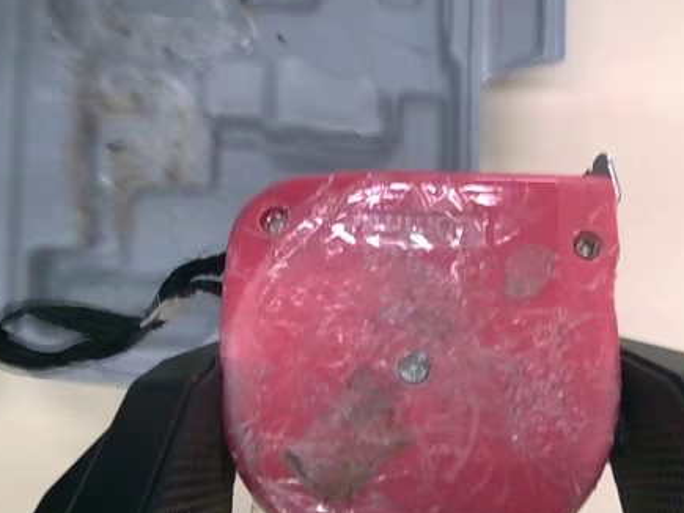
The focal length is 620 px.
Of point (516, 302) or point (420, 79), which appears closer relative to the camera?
point (516, 302)

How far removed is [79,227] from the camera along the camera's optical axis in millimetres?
155

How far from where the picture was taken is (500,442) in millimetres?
80

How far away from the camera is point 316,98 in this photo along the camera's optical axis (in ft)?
0.522

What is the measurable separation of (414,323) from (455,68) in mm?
96

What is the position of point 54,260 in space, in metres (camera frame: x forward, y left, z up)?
(0.154, 0.071, -0.001)

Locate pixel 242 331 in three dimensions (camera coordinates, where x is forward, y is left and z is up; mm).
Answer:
(86, 14, -10)

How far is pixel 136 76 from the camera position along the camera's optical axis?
16.0 centimetres

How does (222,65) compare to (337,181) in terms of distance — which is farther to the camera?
(222,65)

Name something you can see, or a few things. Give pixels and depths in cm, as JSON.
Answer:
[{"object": "red tape measure", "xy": [420, 389], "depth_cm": 8.2}]

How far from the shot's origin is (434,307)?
8.5cm

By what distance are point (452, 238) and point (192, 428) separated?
4.3 cm

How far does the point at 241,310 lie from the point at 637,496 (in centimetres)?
6.1

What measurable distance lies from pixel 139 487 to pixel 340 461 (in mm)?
29

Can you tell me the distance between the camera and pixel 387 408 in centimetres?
8.2

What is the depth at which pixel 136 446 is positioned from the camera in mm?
67

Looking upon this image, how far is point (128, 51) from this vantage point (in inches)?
6.30
